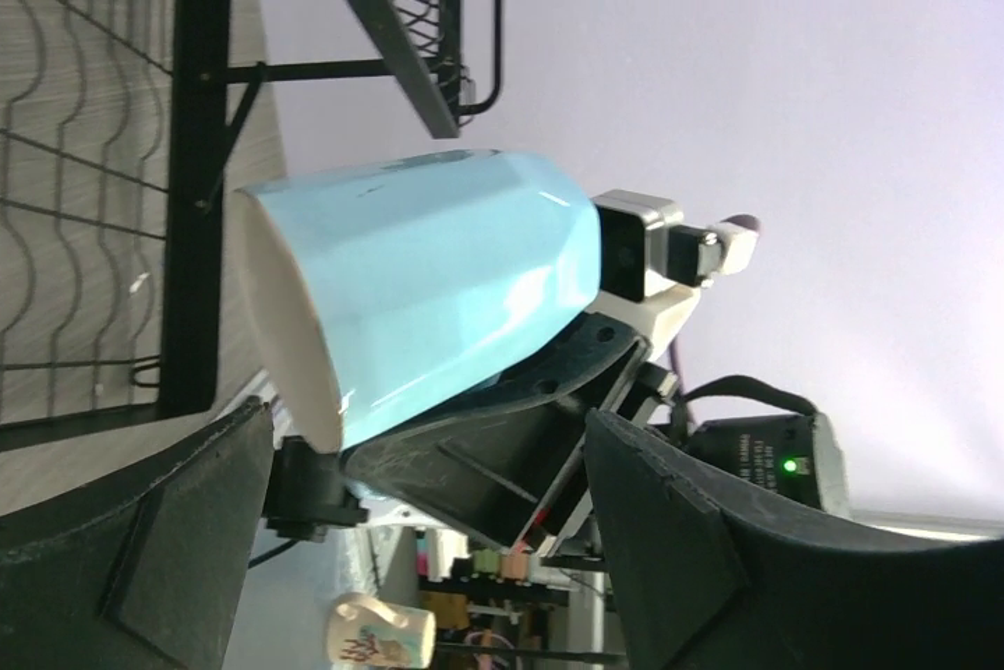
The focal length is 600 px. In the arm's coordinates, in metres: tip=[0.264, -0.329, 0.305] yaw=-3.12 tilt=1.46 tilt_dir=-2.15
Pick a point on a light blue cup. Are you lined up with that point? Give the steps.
Light blue cup: at (421, 258)
Spot straight below the gripper: (352, 410)
Gap right in the image ≈ 0.007 m
Gap up in the image ≈ 0.040 m
Image right, in the arm's axes = (cos(yaw), sin(yaw)) = (cos(-3.12), sin(-3.12)) = (-1.000, -0.022)
Image up, in the arm's axes = (-sin(yaw), cos(yaw)) = (0.022, -1.000)
Move = gap right · image right + gap up · image up = 0.007 · (-1.000, -0.022) + 0.040 · (0.022, -1.000) = (-0.006, -0.040) m
Goal = tip + move = (0.264, -0.329) + (-0.006, -0.040) = (0.258, -0.369) m
Distance to move = √((-0.006)² + (-0.040)²) = 0.040 m
Lined up (within 0.02 m)? 0.040 ≥ 0.02, so no
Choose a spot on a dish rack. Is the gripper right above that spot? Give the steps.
Dish rack: at (35, 201)
Spot straight below the gripper: (352, 410)
Gap right in the image ≈ 0.154 m (measured parallel to the ground, though from here the point appears left of the landing spot)
Gap up in the image ≈ 0.121 m
Image right, in the arm's axes = (cos(yaw), sin(yaw)) = (cos(-3.12), sin(-3.12)) = (-1.000, -0.022)
Image up, in the arm's axes = (-sin(yaw), cos(yaw)) = (0.022, -1.000)
Move = gap right · image right + gap up · image up = 0.154 · (-1.000, -0.022) + 0.121 · (0.022, -1.000) = (-0.151, -0.124) m
Goal = tip + move = (0.264, -0.329) + (-0.151, -0.124) = (0.113, -0.453) m
Distance to move = √((-0.151)² + (-0.124)²) = 0.195 m
Lined up (within 0.02 m)? 0.195 ≥ 0.02, so no
